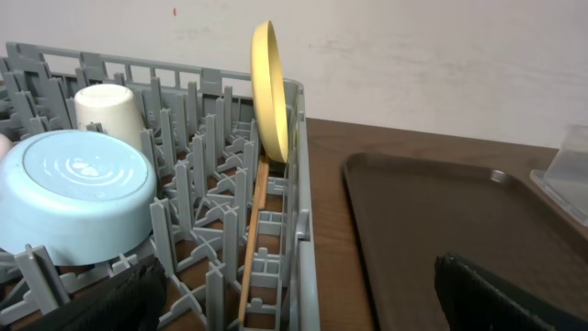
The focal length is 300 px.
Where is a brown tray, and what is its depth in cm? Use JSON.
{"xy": [435, 208], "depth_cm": 41.3}
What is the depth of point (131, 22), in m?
0.526
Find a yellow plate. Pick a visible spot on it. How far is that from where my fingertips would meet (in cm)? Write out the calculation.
Where the fingertips would meet: pixel (293, 271), depth ≈ 9.5 cm
Yellow plate: pixel (266, 67), depth ≈ 31.5 cm
Ahead = object depth - fingertip depth = 31.5 - 9.5 = 22.0 cm
Right of the fingertips ≈ -3.0 cm
Down from the fingertips ≈ -13.8 cm
Distance = √(ahead² + right² + down²) = √(22.0² + (-3.0)² + (-13.8)²) = 26.1 cm
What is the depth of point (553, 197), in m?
0.471
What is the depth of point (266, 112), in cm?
32.6
